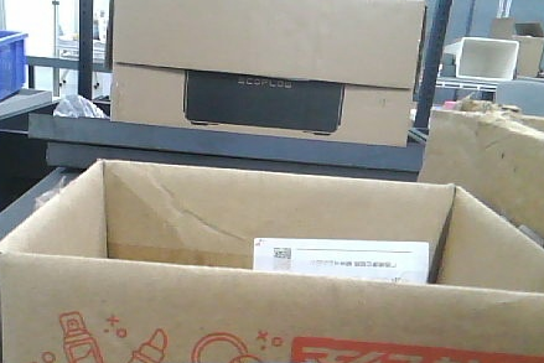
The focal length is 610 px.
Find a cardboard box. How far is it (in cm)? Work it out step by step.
Pixel: (211, 53)
Opposite edges: (112, 46), (415, 74)
Apparent span = √((415 − 112)² + (74 − 46)²) = 304 px
True span ≈ 45.3 cm
Distance = focal length × true span / apparent span = 610 × 45.3 / 304 = 90.9 cm
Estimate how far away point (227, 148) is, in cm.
91.0
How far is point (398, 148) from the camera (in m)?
0.92
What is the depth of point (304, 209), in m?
0.35
